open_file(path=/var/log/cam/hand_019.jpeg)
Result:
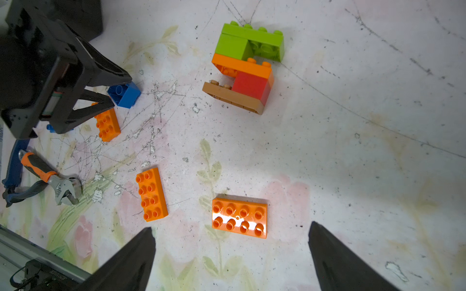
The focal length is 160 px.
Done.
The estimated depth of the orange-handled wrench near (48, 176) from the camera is 0.303 m.
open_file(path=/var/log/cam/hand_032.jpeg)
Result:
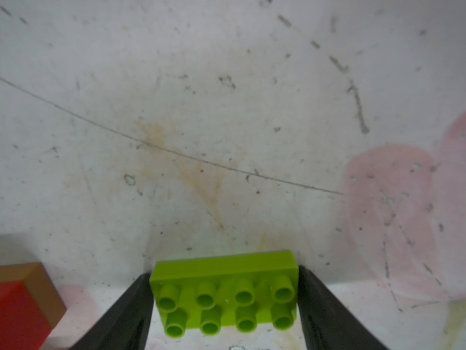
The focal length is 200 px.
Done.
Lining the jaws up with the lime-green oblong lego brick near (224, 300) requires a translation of 0.000 m to the right and 0.001 m down.
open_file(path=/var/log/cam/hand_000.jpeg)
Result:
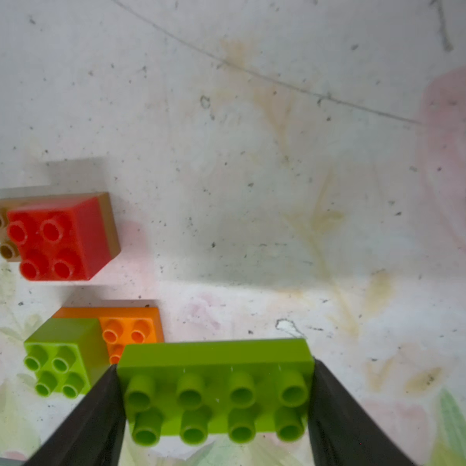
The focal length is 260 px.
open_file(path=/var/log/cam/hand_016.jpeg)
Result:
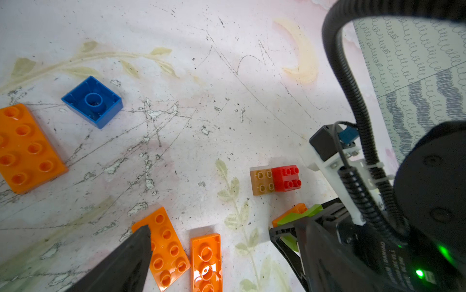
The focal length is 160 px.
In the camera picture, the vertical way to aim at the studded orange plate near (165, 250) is down.
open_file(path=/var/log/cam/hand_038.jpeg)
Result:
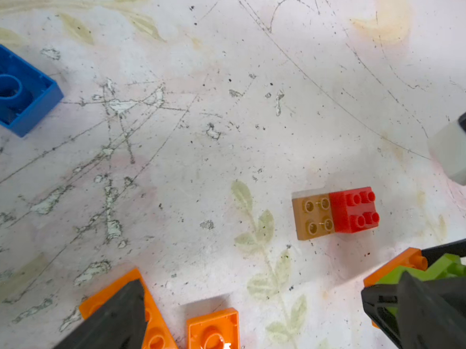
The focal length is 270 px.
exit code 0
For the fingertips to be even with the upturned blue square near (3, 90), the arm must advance 0.077 m.
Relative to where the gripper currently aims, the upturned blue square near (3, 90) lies 0.145 m to the left and 0.048 m up.
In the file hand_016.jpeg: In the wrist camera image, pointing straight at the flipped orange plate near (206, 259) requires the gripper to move down.
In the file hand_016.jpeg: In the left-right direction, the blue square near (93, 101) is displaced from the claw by 0.131 m to the left.
